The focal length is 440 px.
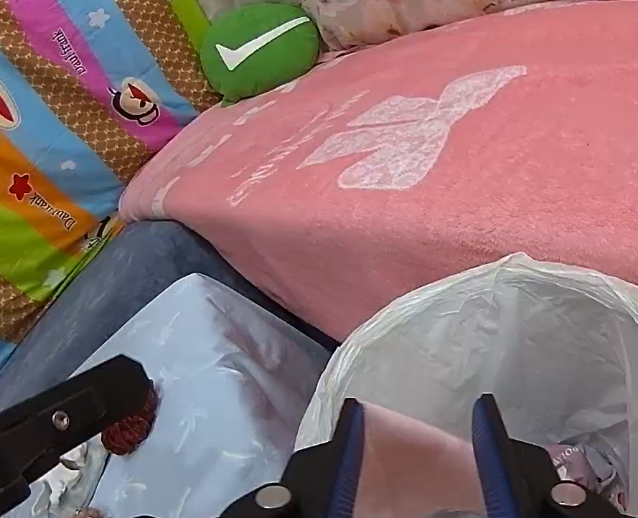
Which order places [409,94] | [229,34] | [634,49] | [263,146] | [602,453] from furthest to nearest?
1. [229,34]
2. [263,146]
3. [409,94]
4. [634,49]
5. [602,453]

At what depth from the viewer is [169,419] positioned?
38.0 centimetres

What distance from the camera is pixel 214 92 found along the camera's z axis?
127.8 centimetres

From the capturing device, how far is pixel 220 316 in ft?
1.621

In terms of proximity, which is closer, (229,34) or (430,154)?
(430,154)

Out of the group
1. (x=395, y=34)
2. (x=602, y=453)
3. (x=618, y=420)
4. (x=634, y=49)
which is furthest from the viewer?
(x=395, y=34)

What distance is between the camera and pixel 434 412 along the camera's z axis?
13.59 inches

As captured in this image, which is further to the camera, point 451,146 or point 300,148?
point 300,148

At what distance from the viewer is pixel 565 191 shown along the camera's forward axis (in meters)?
0.274

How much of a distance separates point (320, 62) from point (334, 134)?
728 millimetres

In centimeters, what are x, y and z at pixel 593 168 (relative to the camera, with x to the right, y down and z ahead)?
(19.5, -7.1, 27.5)

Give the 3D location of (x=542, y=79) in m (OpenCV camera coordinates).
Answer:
(0.236, -0.209, 0.422)

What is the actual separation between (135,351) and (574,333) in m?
0.486

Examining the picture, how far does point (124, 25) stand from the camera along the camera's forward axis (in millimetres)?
1031

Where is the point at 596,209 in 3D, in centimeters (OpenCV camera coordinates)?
(17.5, -3.7, 24.6)

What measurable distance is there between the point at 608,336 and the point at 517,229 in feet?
0.312

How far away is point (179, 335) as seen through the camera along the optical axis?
0.485 m

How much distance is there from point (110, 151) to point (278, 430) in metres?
1.012

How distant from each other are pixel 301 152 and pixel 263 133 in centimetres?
23.9

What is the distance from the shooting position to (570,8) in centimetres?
58.6

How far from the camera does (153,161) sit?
1138 millimetres

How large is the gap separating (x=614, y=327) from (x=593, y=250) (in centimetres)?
5.1

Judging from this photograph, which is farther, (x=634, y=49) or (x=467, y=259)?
(x=634, y=49)
